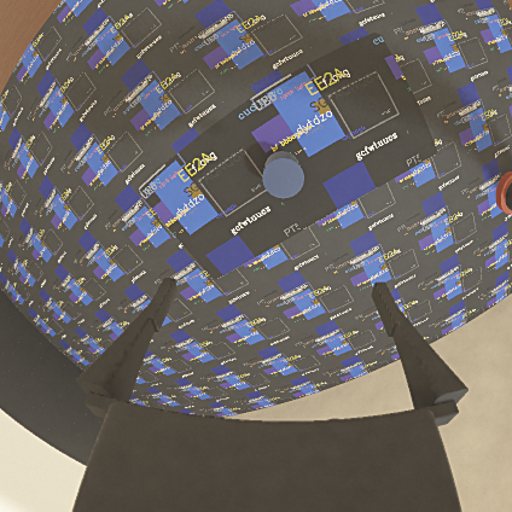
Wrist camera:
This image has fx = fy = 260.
the point at (405, 36) sideways distance from gripper: Right: 7.9 in
jaw tips to the point at (405, 36) forward along the gripper's pointing direction: 11.9 in
end effector tip to the cylinder distance: 9.0 in
the point at (259, 16) L/R of the gripper: Left
